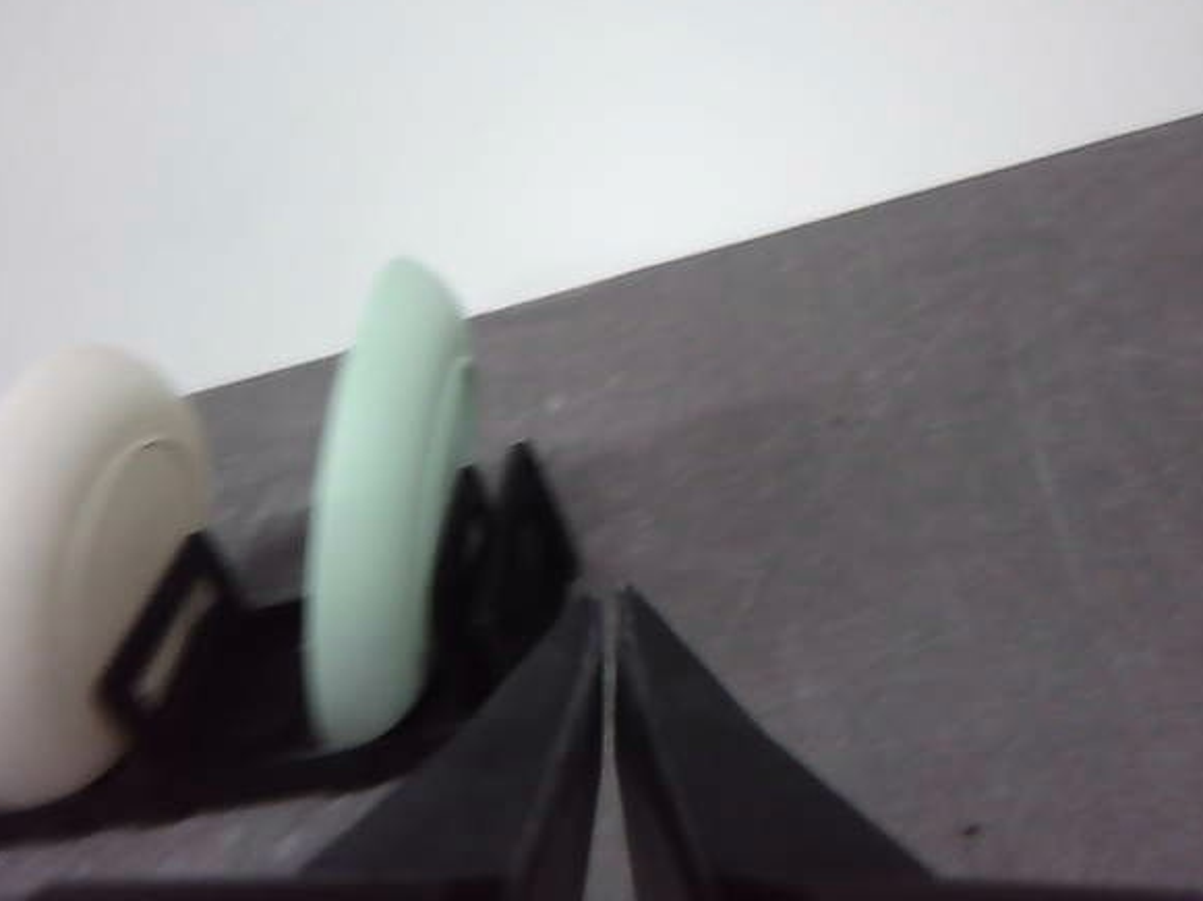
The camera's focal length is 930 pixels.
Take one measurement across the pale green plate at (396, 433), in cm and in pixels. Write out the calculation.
Actual size ≈ 17.4 cm
Edge pixels: (338, 745), (428, 271)
Apparent size = √((428 − 338)² + (745 − 271)²) = 482 px
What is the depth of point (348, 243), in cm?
77.6
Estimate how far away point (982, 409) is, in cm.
47.9
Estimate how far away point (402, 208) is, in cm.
76.0
